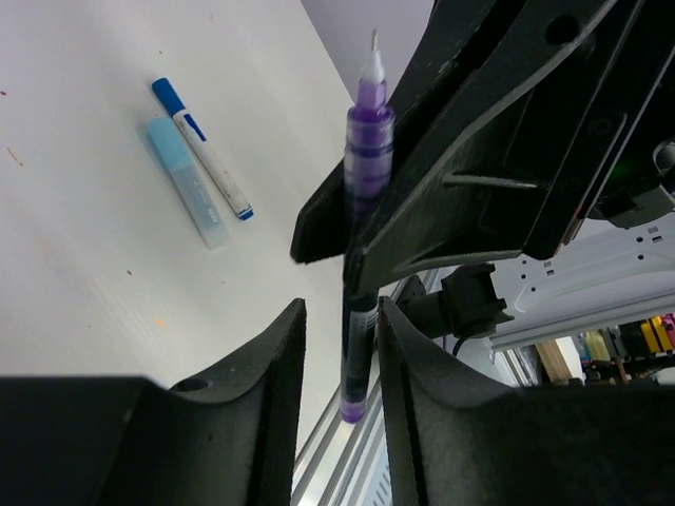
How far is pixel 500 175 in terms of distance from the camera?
128 millimetres

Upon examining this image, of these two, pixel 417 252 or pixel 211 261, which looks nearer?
pixel 417 252

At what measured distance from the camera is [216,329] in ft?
1.10

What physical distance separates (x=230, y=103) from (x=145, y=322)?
0.27 meters

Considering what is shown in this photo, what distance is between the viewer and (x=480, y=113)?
95 millimetres

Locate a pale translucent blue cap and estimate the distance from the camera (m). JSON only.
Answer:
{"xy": [188, 181], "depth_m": 0.348}

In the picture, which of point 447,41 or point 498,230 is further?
point 498,230

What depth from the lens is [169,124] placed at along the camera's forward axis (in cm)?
35.1

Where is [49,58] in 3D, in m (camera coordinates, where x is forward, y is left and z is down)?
(0.297, 0.215, -0.143)

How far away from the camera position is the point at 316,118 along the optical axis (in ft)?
1.99

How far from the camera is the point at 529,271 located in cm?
48.5

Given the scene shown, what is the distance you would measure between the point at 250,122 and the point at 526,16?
408 mm

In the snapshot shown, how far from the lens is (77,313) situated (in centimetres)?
25.4

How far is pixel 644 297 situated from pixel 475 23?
842 mm

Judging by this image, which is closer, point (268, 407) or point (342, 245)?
point (268, 407)

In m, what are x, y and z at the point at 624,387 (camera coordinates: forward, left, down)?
(0.034, -0.024, 0.011)

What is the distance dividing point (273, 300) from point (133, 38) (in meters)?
0.27

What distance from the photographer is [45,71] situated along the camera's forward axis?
29.2 centimetres
